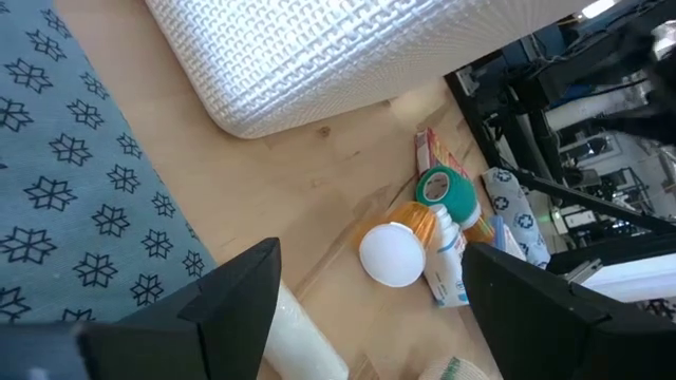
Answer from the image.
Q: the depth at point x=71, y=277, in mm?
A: 75 mm
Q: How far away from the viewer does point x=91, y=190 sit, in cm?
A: 8.4 cm
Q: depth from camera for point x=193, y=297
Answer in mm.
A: 67 mm
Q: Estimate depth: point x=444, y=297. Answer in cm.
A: 24.5 cm
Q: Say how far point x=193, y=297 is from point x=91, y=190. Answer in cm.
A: 4.3 cm
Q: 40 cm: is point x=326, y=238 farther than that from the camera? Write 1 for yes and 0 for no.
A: 0
